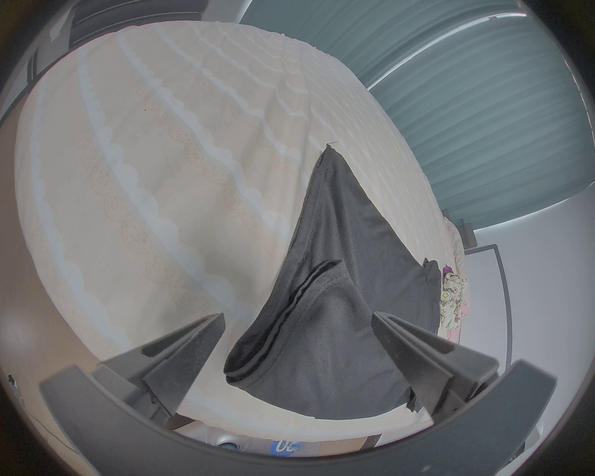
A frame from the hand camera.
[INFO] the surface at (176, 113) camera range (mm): 110
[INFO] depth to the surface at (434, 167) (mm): 1138
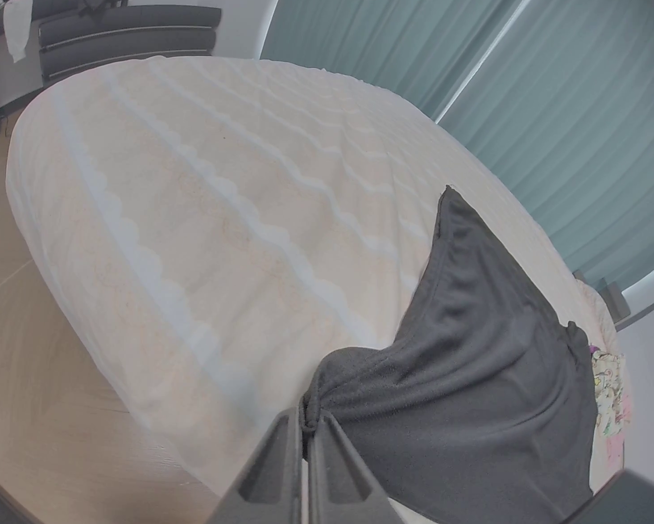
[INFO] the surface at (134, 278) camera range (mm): 100
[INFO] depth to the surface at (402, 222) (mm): 251
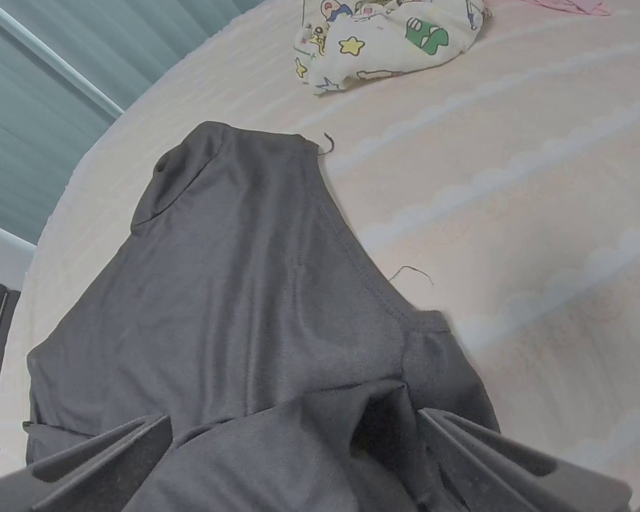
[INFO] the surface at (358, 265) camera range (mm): 162
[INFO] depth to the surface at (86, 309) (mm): 282
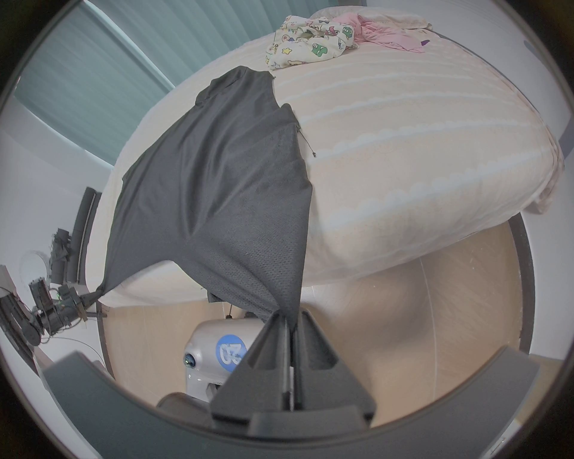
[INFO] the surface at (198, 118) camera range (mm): 282
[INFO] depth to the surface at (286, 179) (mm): 151
